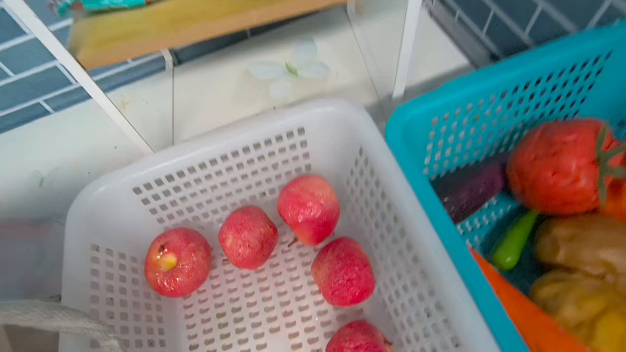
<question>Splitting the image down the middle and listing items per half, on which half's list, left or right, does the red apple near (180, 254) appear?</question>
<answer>left</answer>
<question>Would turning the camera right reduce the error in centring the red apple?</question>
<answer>no</answer>
